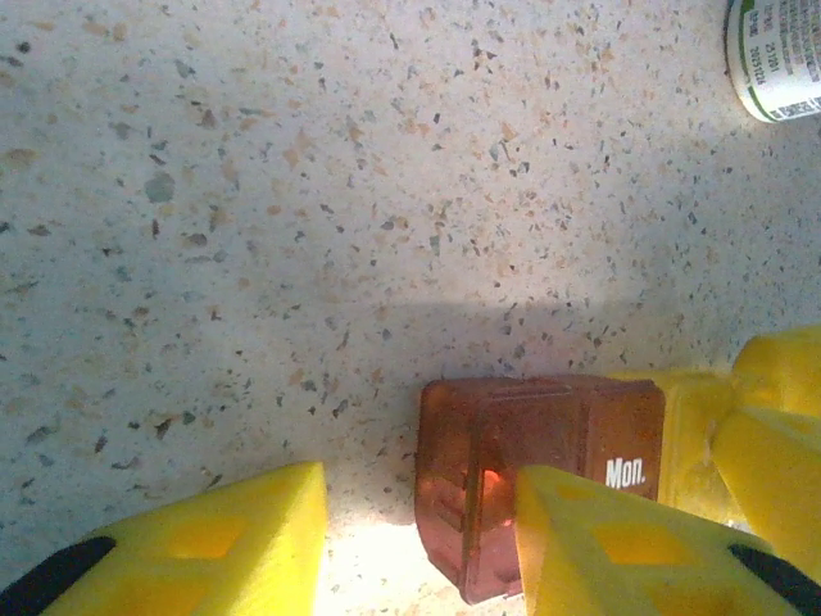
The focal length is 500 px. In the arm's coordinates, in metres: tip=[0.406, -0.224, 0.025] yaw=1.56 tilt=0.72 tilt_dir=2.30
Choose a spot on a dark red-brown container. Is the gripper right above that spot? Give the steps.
Dark red-brown container: pixel (539, 424)
Spot straight below the gripper: (381, 469)
Offset right in the image ≈ 0.024 m
Offset up in the image ≈ 0.011 m
Image right, in the arm's axes = (cos(yaw), sin(yaw)) = (cos(1.56), sin(1.56)) = (0.011, 1.000)
Image up, in the arm's axes = (-sin(yaw), cos(yaw)) = (-1.000, 0.011)
Move = offset right * image right + offset up * image up = 0.024 * (0.011, 1.000) + 0.011 * (-1.000, 0.011) = (-0.011, 0.024) m
Goal = tip + move = (0.406, -0.224) + (-0.011, 0.024) = (0.395, -0.200) m
Distance to move = sqrt((-0.011)^2 + 0.024^2) = 0.026 m
Lined up (within 0.02 m)? 0.026 >= 0.02, so no
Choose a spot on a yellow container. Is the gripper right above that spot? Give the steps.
Yellow container: pixel (686, 424)
Spot straight below the gripper: (381, 469)
Offset right in the image ≈ 0.069 m
Offset up in the image ≈ 0.007 m
Image right, in the arm's axes = (cos(yaw), sin(yaw)) = (cos(1.56), sin(1.56)) = (0.011, 1.000)
Image up, in the arm's axes = (-sin(yaw), cos(yaw)) = (-1.000, 0.011)
Move = offset right * image right + offset up * image up = 0.069 * (0.011, 1.000) + 0.007 * (-1.000, 0.011) = (-0.006, 0.069) m
Goal = tip + move = (0.406, -0.224) + (-0.006, 0.069) = (0.400, -0.155) m
Distance to move = sqrt((-0.006)^2 + 0.069^2) = 0.069 m
Lined up (within 0.02 m)? 0.069 >= 0.02, so no
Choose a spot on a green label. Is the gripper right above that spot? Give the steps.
Green label: pixel (776, 58)
Spot straight below the gripper: (381, 469)
Offset right in the image ≈ 0.130 m
Offset up in the image ≈ 0.111 m
Image right, in the arm's axes = (cos(yaw), sin(yaw)) = (cos(1.56), sin(1.56)) = (0.011, 1.000)
Image up, in the arm's axes = (-sin(yaw), cos(yaw)) = (-1.000, 0.011)
Move = offset right * image right + offset up * image up = 0.130 * (0.011, 1.000) + 0.111 * (-1.000, 0.011) = (-0.110, 0.131) m
Goal = tip + move = (0.406, -0.224) + (-0.110, 0.131) = (0.296, -0.093) m
Distance to move = sqrt((-0.110)^2 + 0.131^2) = 0.171 m
Lined up (within 0.02 m)? 0.171 >= 0.02, so no
